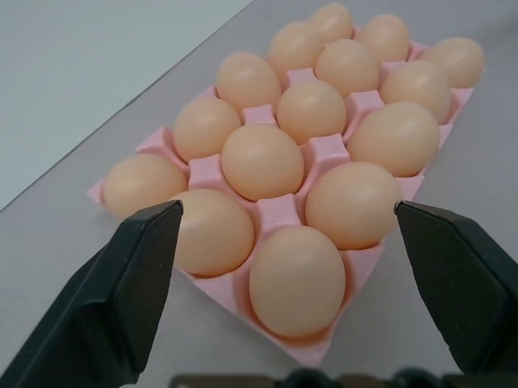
Q: How much is the width of the egg at x=297, y=272?
A: roughly 1.4 inches
Q: Of the egg at x=297, y=272 and the pink carton at x=272, y=214, which has the smaller depth?
A: the egg
